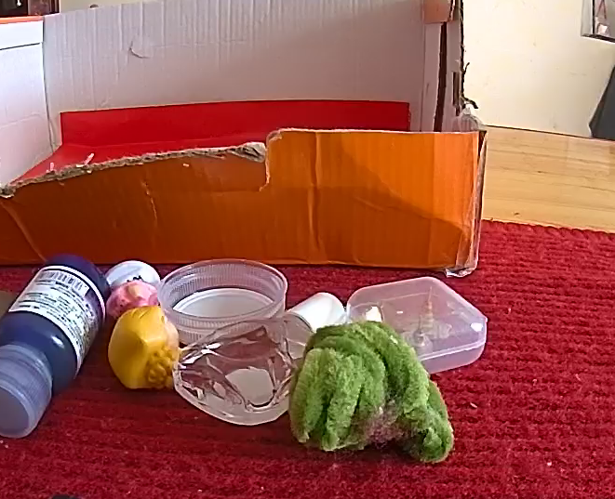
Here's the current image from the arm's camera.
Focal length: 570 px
* **Euclidean the spot at pixel x=314, y=173–the orange box located at x=188, y=207:** 1.8 inches
* **farther one between the orange box located at x=188, y=207 and the spot at pixel x=70, y=369:** The orange box located at x=188, y=207
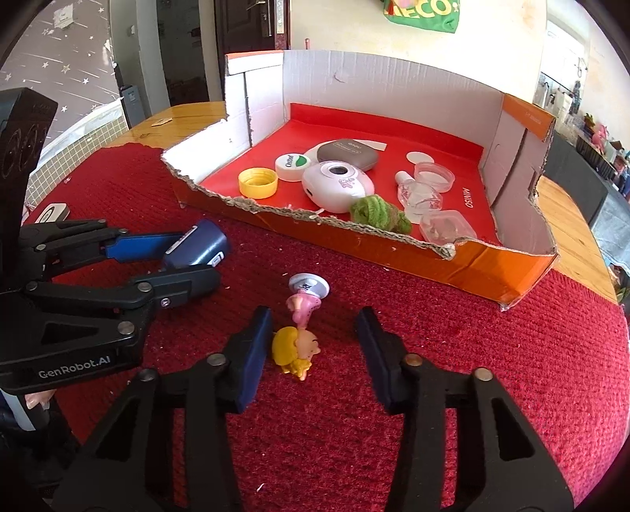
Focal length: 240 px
* **Euclidean the spot at pixel x=452, y=91–the lil figurine located at x=297, y=347:** 11.4 inches
* **farther one between the spot at pixel x=189, y=380 and the lil figurine located at x=297, y=347:** The lil figurine located at x=297, y=347
